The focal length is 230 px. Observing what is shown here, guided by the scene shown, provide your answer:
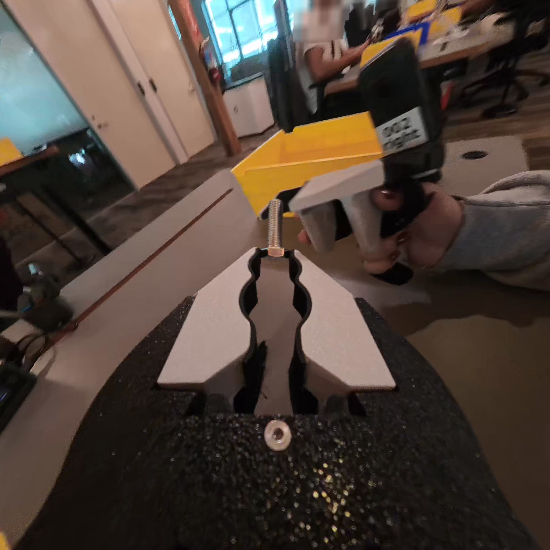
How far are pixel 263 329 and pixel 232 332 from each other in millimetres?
199

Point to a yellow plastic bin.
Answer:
(312,157)

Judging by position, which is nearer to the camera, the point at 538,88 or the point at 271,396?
the point at 271,396

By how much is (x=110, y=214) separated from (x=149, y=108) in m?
1.858

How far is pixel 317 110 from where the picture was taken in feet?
5.526

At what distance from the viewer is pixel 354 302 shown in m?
0.092

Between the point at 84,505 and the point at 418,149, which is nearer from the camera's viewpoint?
the point at 84,505

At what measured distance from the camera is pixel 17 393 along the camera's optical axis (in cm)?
28.8

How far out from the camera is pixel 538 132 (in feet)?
5.434

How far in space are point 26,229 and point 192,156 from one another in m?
2.764

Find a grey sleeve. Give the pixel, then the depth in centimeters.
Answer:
[506, 223], 19.5 centimeters

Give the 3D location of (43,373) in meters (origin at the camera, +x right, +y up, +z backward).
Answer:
(-0.324, -0.138, -0.322)

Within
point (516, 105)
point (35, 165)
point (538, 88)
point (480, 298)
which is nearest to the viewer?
point (480, 298)

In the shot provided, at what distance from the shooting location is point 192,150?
4.388 meters

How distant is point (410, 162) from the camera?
146 mm

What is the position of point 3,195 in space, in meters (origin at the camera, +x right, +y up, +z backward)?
(-1.324, 0.389, -1.126)

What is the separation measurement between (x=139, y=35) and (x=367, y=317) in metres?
5.231

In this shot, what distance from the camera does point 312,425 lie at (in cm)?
5.1

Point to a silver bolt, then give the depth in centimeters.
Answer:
(274, 226), 14.4 centimeters

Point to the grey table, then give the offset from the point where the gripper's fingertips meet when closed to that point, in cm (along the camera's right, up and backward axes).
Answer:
(446,342), offset (15.3, -7.6, -5.4)

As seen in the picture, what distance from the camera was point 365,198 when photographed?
0.512 ft
